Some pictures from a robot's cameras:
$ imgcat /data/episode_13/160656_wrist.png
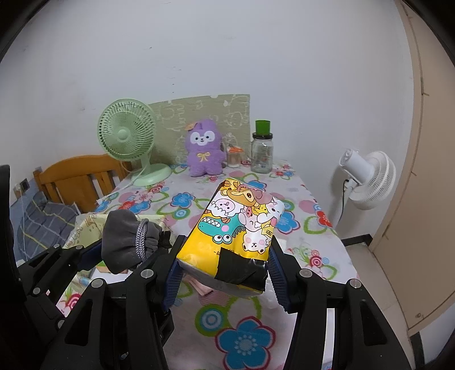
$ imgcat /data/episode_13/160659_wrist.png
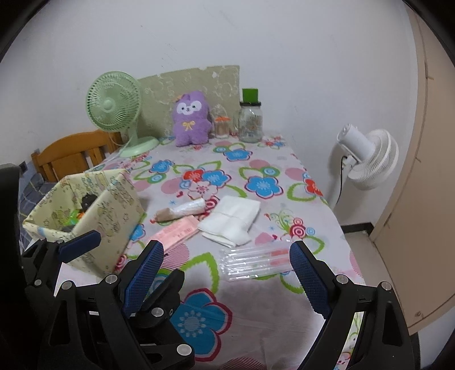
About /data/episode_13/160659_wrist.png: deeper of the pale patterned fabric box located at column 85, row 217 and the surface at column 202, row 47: the surface at column 202, row 47
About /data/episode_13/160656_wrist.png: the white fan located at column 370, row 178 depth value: 57.4 centimetres
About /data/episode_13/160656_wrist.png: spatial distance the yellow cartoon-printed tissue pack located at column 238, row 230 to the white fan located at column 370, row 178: 78.6 centimetres
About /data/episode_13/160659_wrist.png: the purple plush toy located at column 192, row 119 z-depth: 56.6 centimetres
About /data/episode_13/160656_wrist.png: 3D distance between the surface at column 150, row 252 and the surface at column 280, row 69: 75.6 centimetres
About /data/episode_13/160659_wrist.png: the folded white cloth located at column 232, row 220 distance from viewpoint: 25.6 centimetres
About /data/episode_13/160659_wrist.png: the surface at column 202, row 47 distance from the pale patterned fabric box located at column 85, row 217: 69.2 centimetres
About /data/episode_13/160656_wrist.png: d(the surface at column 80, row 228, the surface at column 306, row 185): 92.4 centimetres
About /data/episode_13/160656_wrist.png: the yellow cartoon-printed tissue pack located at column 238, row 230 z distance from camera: 10.2 centimetres
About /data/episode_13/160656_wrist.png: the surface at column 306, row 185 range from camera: 83.6 centimetres
